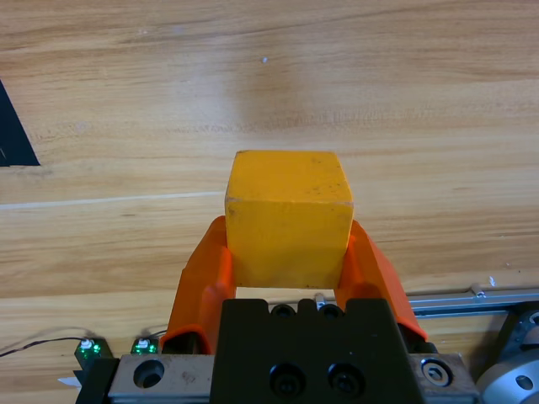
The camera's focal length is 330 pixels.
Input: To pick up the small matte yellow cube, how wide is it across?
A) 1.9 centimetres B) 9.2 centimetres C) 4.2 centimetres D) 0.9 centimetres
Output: C
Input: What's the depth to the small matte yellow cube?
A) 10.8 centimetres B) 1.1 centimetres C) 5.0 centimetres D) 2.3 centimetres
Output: A
